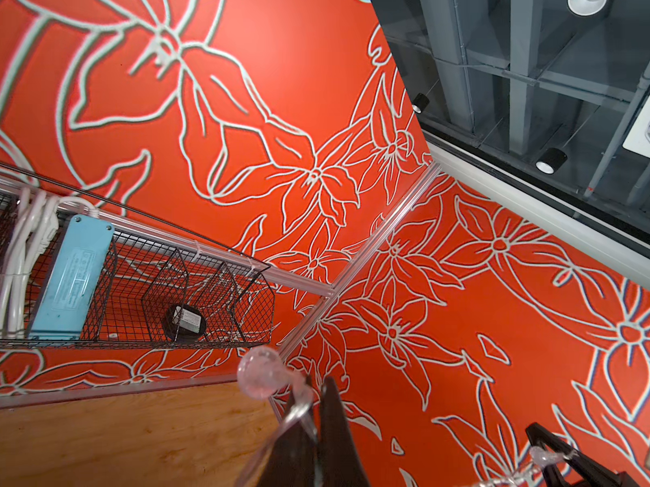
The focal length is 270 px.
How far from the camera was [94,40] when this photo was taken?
1.028ft

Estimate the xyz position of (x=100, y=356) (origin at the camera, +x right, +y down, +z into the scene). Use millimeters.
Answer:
(-488, 229, 590)

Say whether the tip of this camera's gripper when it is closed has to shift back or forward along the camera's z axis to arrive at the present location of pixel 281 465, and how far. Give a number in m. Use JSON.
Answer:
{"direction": "back", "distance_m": 0.035}

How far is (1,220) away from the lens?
333 millimetres

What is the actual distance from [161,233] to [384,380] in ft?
2.358

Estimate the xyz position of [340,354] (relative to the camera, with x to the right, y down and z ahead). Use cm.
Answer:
(5.3, 35.2, 94.1)

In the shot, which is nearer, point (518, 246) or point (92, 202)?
point (92, 202)

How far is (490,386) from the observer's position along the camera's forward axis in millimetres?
706

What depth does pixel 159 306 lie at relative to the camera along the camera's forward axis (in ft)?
1.981

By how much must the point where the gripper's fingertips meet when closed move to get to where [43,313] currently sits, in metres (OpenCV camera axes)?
(-0.348, 0.033, 0.237)

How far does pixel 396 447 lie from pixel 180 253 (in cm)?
75.2

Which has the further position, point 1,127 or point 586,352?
point 586,352

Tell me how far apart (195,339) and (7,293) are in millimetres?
277

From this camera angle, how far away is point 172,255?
50.4cm

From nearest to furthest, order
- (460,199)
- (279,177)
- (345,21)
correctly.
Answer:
(345,21) → (279,177) → (460,199)

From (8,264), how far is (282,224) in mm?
456

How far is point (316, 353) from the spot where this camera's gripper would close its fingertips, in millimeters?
947

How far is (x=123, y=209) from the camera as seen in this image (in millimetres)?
441

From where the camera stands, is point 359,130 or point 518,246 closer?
point 359,130

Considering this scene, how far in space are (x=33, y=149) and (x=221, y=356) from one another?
26.73 inches

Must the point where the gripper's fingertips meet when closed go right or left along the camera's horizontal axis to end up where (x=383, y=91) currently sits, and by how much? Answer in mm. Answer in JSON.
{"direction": "right", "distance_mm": 132}

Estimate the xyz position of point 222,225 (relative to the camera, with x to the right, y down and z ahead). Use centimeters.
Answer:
(-21.7, -3.8, 57.5)

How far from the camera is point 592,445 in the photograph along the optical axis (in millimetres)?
592

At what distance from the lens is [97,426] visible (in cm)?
56.0

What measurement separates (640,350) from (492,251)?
12.88 inches

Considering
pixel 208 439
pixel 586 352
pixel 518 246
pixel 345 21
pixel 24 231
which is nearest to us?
pixel 24 231

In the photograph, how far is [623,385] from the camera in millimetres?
586
